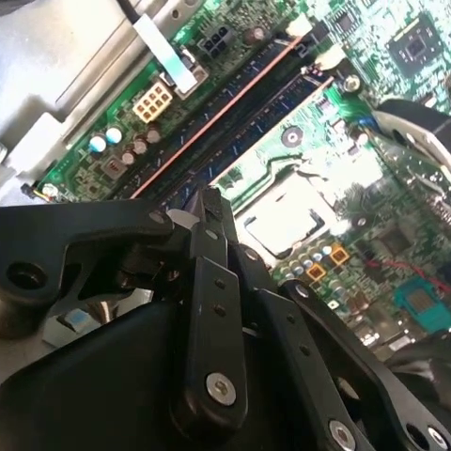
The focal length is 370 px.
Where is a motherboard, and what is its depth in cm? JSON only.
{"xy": [334, 204], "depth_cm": 22.6}
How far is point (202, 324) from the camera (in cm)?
7.5
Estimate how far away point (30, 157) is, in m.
0.207
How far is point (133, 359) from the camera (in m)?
0.069
